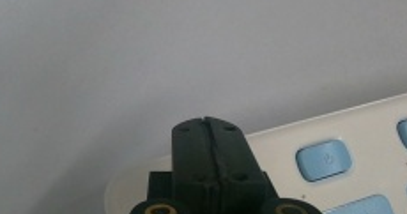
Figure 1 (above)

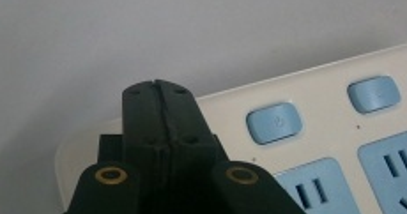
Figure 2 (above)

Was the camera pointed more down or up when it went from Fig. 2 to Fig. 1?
Up.
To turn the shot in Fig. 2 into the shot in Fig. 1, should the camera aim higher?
Yes.
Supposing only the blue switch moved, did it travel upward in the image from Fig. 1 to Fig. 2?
Yes.
